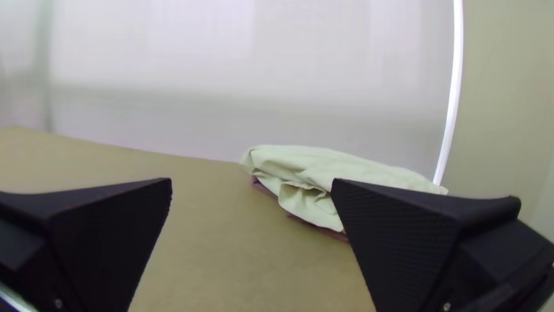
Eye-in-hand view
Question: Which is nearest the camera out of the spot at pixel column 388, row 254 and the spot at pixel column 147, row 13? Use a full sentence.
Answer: Out of the spot at pixel column 388, row 254 and the spot at pixel column 147, row 13, closest to the camera is the spot at pixel column 388, row 254.

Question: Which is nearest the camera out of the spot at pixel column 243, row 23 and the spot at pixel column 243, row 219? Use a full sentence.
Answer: Out of the spot at pixel column 243, row 23 and the spot at pixel column 243, row 219, closest to the camera is the spot at pixel column 243, row 219.

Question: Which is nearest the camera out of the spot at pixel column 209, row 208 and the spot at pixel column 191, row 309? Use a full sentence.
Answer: Out of the spot at pixel column 209, row 208 and the spot at pixel column 191, row 309, closest to the camera is the spot at pixel column 191, row 309.

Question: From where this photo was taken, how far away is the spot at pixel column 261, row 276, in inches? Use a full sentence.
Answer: The depth at the spot at pixel column 261, row 276 is 10.1 inches.

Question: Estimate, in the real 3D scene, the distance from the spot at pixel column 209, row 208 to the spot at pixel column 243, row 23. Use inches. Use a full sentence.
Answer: Taking depth into account, the spot at pixel column 209, row 208 and the spot at pixel column 243, row 23 are 17.6 inches apart.

